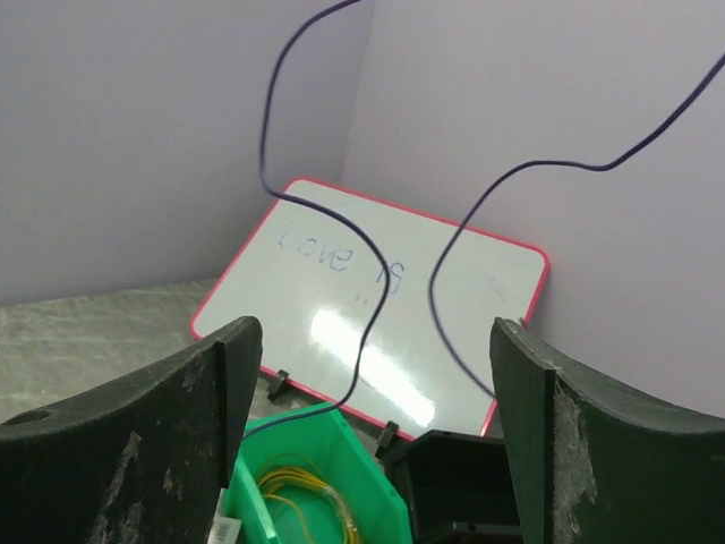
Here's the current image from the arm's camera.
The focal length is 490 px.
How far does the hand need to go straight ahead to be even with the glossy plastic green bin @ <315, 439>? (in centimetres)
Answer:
The glossy plastic green bin @ <315, 439> lies ahead of the gripper tips, along the gripper axis, by 11.3 centimetres.
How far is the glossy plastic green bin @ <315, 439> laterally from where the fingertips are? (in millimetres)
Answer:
The sideways correction needed to align the end effector with the glossy plastic green bin @ <315, 439> is 76 millimetres left.
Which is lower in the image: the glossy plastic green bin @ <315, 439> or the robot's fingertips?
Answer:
In the image, the glossy plastic green bin @ <315, 439> appears lower than the robot's fingertips.
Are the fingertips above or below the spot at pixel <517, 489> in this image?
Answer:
In the image, the fingertips are above the spot at pixel <517, 489>.
